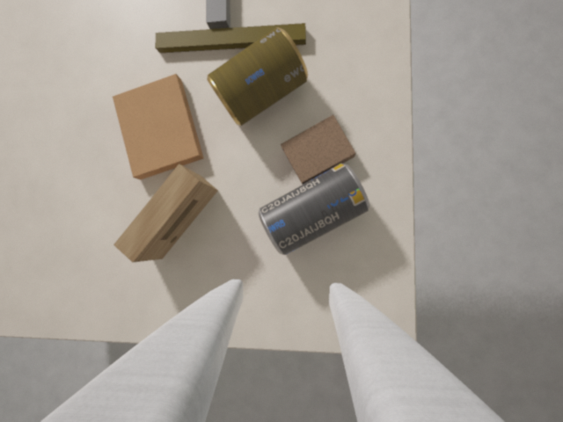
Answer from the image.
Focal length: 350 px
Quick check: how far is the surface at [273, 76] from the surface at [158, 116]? Approximately 171 millimeters.
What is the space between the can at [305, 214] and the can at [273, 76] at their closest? Approximately 107 millimeters.
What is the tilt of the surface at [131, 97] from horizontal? Approximately 0°.
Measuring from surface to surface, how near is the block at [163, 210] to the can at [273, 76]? Approximately 82 millimeters.
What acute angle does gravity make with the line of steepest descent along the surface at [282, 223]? Approximately 89°.
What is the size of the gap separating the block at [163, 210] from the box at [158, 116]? Approximately 22 millimeters.
